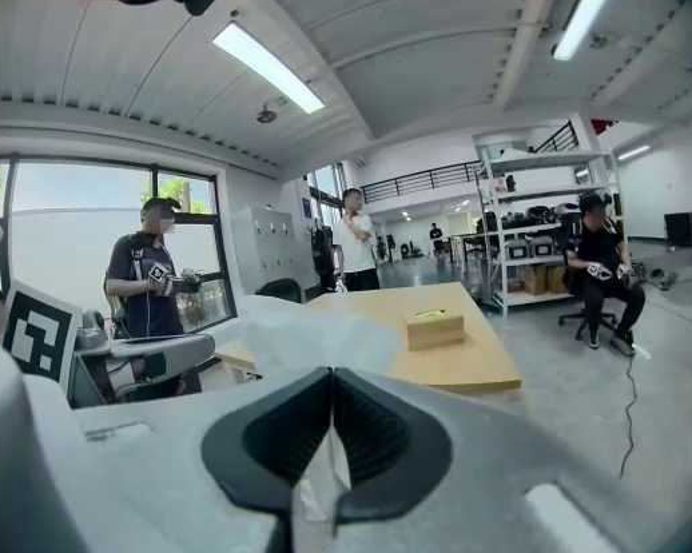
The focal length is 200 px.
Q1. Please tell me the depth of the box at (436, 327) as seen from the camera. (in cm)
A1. Roughly 51.6cm.

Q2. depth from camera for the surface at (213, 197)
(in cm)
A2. Roughly 238.5cm.

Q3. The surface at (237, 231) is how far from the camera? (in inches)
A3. Roughly 93.2in.

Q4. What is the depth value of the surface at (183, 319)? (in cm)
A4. Roughly 205.0cm.

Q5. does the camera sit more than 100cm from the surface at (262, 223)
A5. Yes.

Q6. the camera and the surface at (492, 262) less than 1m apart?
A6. No.

